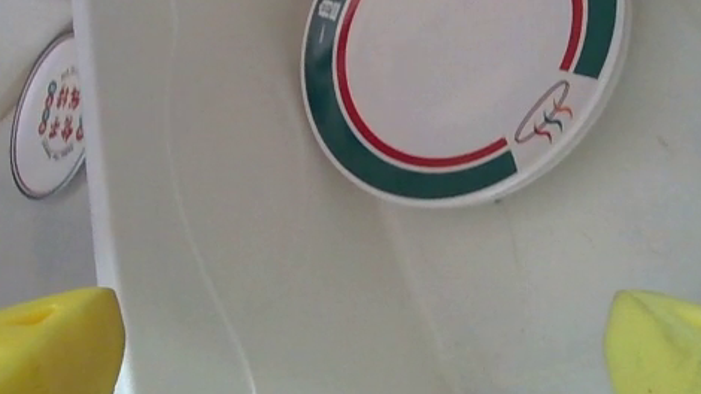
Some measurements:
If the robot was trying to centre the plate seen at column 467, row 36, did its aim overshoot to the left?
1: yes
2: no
1: yes

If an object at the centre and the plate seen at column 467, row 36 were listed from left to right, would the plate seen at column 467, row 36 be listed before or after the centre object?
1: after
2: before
1: after

